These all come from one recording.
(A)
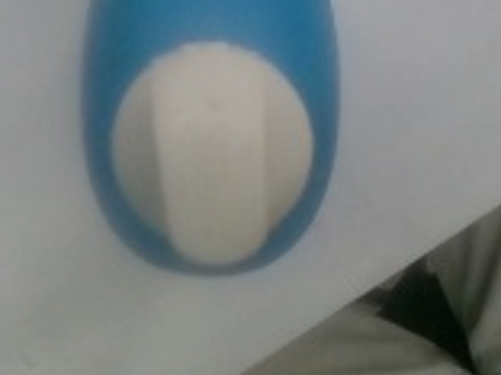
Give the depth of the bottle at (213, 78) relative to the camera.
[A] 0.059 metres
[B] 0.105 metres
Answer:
[B] 0.105 metres
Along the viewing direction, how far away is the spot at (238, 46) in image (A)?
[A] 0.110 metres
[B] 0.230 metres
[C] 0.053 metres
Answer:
[A] 0.110 metres
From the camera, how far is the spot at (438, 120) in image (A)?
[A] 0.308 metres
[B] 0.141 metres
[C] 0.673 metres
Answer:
[A] 0.308 metres
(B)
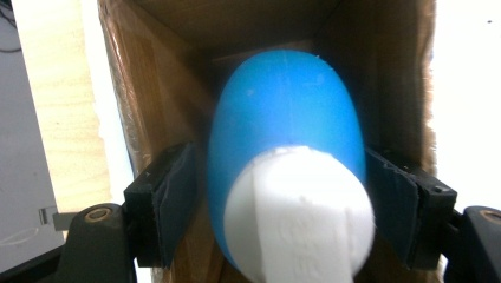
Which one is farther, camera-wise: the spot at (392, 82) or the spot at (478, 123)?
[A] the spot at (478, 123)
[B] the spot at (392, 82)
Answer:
[A] the spot at (478, 123)
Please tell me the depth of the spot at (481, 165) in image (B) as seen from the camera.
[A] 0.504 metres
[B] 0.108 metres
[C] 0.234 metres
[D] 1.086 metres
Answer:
[C] 0.234 metres
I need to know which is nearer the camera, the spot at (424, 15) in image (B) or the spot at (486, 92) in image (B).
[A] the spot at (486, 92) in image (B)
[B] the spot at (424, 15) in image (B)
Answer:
[B] the spot at (424, 15) in image (B)
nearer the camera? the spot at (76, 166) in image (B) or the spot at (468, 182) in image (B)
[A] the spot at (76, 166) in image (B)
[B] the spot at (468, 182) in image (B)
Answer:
[B] the spot at (468, 182) in image (B)
